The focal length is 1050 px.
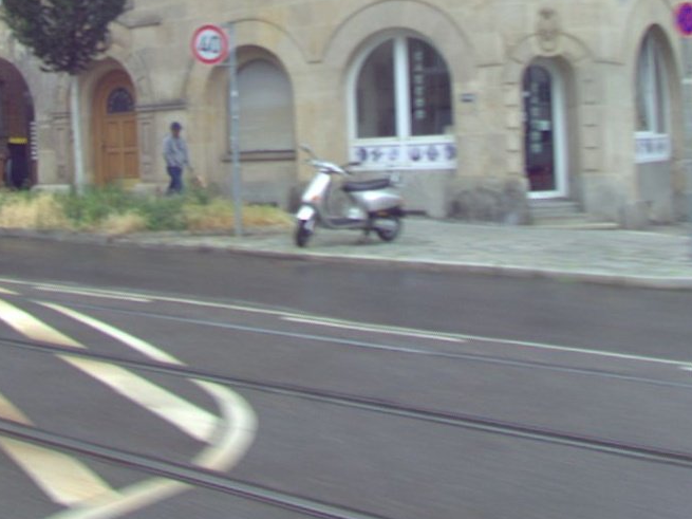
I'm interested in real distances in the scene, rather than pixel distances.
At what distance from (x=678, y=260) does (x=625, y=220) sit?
19.8ft

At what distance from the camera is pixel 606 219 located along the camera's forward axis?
1703 centimetres

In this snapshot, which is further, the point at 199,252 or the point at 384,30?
the point at 384,30

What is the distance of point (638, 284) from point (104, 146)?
45.7 ft

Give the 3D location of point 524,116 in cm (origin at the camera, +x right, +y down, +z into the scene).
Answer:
(276, -220, 1713)

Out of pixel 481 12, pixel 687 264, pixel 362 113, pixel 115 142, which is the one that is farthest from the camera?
pixel 115 142

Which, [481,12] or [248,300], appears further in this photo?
[481,12]

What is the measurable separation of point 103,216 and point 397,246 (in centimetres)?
493

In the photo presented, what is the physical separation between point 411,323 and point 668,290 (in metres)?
7.78

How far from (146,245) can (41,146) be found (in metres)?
8.77

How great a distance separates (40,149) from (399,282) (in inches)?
551

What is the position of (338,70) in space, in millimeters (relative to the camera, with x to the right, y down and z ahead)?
(-122, -3191, 18395)

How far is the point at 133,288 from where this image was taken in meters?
10.0

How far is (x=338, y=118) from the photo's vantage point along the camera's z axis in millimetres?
18530

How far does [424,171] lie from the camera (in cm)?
1803

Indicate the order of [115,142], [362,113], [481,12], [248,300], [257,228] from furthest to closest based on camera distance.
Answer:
1. [115,142]
2. [362,113]
3. [481,12]
4. [257,228]
5. [248,300]

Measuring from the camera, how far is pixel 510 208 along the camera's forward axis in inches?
668

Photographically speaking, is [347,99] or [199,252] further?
[347,99]

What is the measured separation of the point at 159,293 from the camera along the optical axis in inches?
382

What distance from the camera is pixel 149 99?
20.6 m

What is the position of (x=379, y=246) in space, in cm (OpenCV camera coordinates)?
(40, -16, 1367)

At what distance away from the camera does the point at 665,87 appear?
832 inches

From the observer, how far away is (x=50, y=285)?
10086 mm
